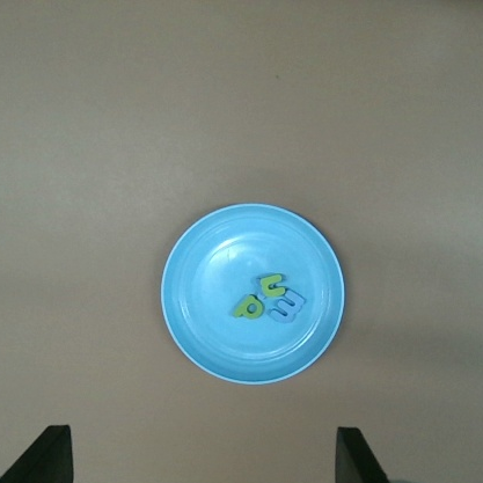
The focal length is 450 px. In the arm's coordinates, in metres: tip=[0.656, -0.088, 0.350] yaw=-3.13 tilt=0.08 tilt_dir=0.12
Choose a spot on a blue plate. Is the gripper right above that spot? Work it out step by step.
Blue plate: pixel (253, 284)
Where the gripper would land: (248, 308)
Error right in the picture ≈ 0.006 m
Error up in the picture ≈ 0.027 m
Picture right, in the arm's axes = (cos(yaw), sin(yaw)) = (cos(-3.13), sin(-3.13)) = (-1.000, -0.012)
Picture up, in the arm's axes = (-sin(yaw), cos(yaw)) = (0.012, -1.000)
Move = error right * picture right + error up * picture up = 0.006 * (-1.000, -0.012) + 0.027 * (0.012, -1.000) = (-0.006, -0.027) m
Goal = tip + move = (0.656, -0.088) + (-0.006, -0.027) = (0.650, -0.115) m
Distance to move = sqrt((-0.006)^2 + (-0.027)^2) = 0.028 m
Lined up (within 0.02 m)? 0.028 >= 0.02, so no
